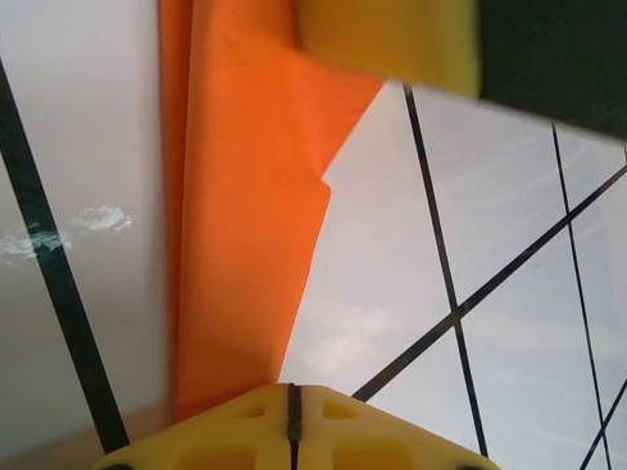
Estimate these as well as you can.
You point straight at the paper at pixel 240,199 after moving 1.0 cm left and 3.6 cm up.
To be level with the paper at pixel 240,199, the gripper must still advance 1.6 cm.
